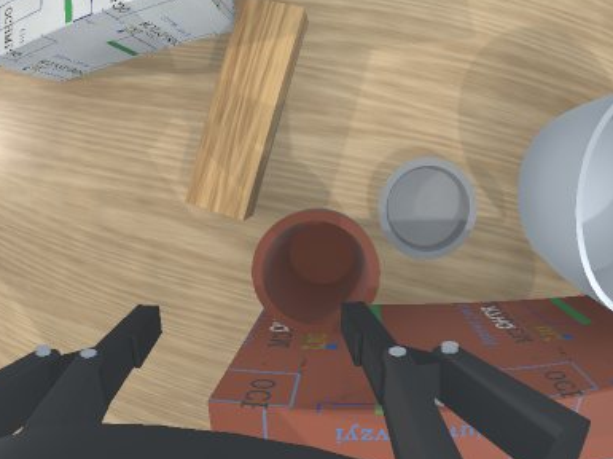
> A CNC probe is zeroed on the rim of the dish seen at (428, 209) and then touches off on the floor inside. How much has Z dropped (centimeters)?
0.9
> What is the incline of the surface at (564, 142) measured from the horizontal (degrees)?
88
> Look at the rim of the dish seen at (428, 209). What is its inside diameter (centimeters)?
4.4
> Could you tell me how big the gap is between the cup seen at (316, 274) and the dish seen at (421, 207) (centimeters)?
1.1
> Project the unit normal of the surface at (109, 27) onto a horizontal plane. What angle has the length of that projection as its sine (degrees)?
90
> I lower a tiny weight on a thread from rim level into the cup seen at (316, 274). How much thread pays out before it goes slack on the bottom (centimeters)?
4.4
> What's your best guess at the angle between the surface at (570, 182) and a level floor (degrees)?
89
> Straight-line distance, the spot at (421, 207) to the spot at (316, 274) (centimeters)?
6.7
